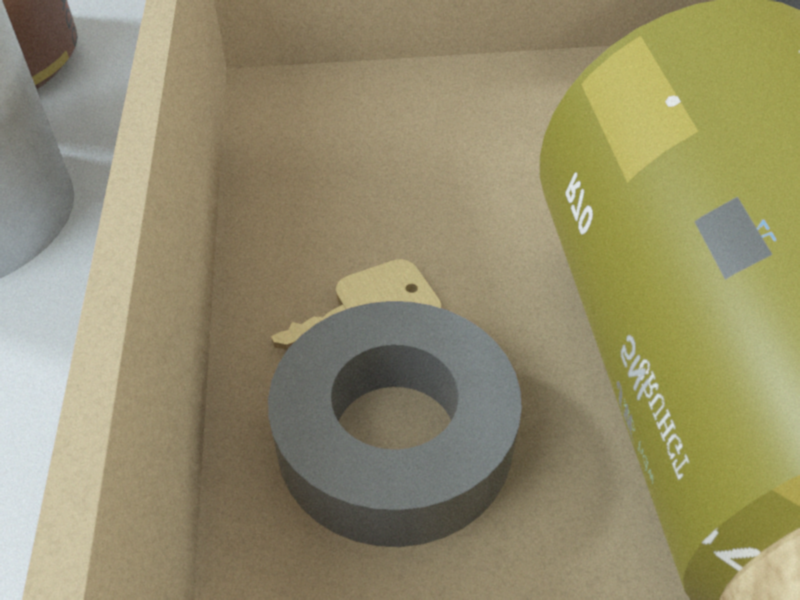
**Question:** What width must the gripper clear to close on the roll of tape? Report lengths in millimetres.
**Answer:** About 60 mm

